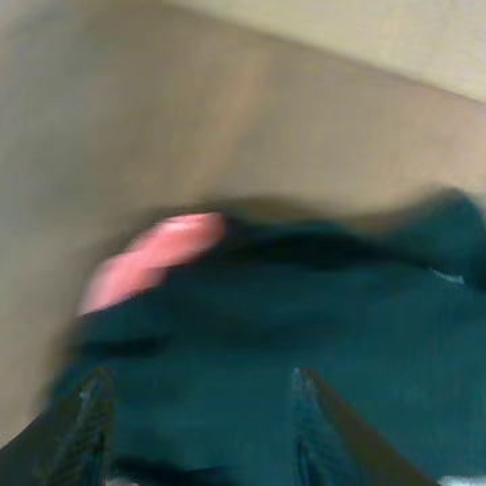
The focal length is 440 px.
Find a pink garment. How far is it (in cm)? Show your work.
Pixel: (170, 245)
Edge pixels: (81, 306), (216, 213)
Size in pixels = √((216 − 81)² + (306 − 213)²) = 164 px
True size ≈ 13.7 cm
Distance from the camera = focal length × true size / size in pixels = 440 × 13.7 / 164 = 36.8 cm
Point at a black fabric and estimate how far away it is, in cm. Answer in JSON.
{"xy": [392, 311], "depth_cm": 31.4}
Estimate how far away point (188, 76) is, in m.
0.395
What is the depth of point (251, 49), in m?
0.389
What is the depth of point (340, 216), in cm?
34.3
